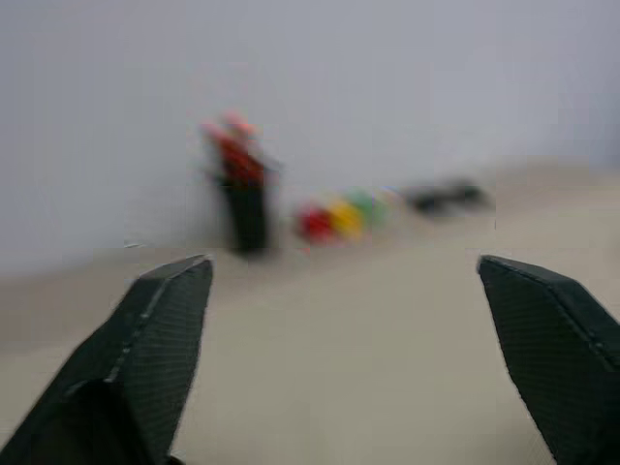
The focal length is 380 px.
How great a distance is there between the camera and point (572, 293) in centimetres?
7.0

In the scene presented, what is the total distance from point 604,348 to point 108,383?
0.076m

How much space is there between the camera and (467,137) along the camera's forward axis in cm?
81.6

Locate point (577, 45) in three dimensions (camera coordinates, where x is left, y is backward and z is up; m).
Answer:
(-0.591, -0.835, 0.419)

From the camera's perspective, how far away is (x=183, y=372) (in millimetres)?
79

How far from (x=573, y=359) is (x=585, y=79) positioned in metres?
1.078

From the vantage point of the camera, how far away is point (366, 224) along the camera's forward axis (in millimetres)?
574

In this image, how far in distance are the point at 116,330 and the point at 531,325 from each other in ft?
0.257

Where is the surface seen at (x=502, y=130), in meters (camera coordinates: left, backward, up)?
(-0.425, -0.841, 0.231)

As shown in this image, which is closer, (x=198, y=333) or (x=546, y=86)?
(x=198, y=333)

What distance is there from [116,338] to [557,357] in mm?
77

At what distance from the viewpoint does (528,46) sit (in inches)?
31.18

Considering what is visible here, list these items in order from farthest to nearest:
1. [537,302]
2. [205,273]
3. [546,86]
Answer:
[546,86] → [205,273] → [537,302]

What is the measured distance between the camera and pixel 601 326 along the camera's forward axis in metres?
0.062

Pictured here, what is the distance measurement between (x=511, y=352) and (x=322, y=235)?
466mm

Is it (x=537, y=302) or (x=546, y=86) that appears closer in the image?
(x=537, y=302)

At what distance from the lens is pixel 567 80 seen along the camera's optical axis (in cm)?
85.8

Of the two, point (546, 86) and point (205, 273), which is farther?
point (546, 86)

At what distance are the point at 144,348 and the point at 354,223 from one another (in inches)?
20.49

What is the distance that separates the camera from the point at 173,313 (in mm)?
74

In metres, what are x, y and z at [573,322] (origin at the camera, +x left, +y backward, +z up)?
(-0.045, -0.065, -0.015)

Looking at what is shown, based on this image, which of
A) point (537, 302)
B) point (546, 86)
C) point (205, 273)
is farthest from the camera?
point (546, 86)

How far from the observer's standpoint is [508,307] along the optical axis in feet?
0.289
